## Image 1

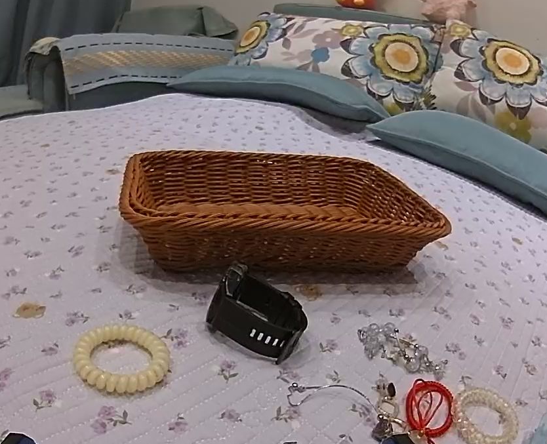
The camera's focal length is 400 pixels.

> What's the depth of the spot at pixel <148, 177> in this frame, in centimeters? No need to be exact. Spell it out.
Forty-two centimetres
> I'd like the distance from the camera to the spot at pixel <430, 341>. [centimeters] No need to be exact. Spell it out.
Twenty-nine centimetres
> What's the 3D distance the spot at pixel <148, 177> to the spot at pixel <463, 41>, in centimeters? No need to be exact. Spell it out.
One hundred one centimetres
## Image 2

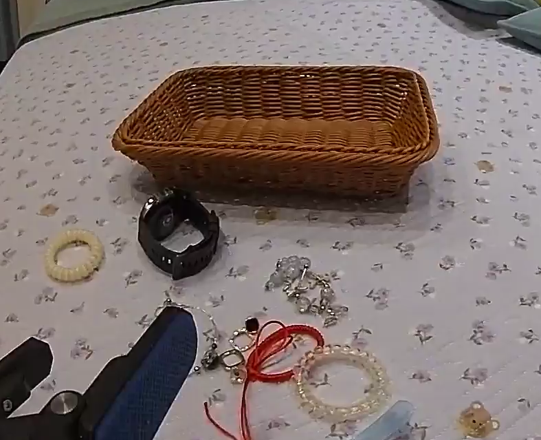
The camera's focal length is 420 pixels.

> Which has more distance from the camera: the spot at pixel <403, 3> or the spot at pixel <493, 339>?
The spot at pixel <403, 3>
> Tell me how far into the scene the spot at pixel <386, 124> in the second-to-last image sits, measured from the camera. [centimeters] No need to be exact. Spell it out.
Eighty-nine centimetres
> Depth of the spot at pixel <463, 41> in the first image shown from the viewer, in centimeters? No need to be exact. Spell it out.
Ninety-nine centimetres
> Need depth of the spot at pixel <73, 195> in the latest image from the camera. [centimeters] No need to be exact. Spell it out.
Thirty-nine centimetres
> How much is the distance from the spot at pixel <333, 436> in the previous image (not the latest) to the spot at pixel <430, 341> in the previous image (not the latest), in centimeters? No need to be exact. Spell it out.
Fourteen centimetres
